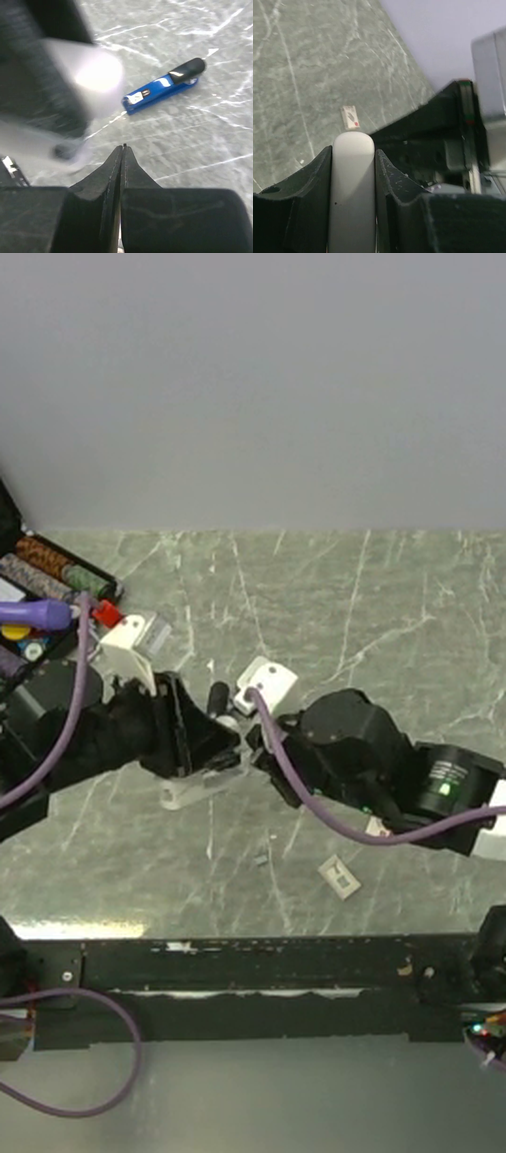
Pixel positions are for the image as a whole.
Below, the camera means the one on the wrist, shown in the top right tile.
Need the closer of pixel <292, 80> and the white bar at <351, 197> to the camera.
the white bar at <351, 197>
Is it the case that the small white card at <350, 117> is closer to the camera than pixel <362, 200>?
no
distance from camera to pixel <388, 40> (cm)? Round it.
approx. 65 cm
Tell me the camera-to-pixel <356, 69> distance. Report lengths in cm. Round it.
approx. 53 cm
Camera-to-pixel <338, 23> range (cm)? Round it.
approx. 54 cm
